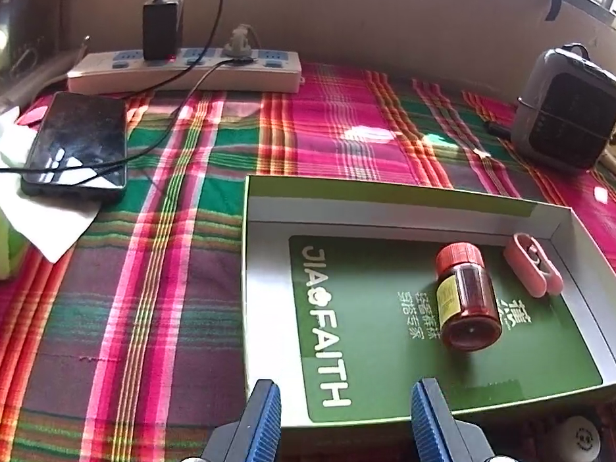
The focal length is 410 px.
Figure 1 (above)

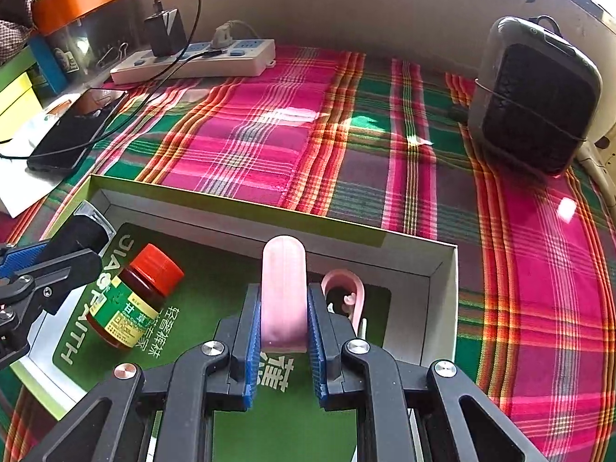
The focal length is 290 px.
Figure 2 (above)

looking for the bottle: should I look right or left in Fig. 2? Left.
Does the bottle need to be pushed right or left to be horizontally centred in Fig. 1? Left.
